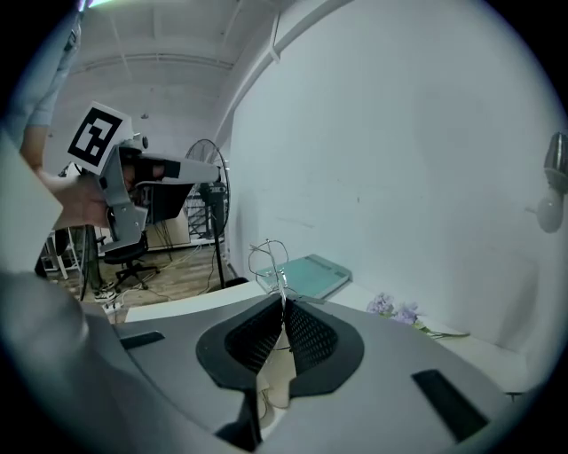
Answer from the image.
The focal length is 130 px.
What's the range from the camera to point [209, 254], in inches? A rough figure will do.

90

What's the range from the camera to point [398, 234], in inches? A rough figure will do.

11

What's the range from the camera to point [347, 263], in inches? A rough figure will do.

16

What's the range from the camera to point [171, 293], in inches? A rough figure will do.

47

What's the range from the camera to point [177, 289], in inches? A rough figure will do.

51

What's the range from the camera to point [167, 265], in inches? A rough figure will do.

67

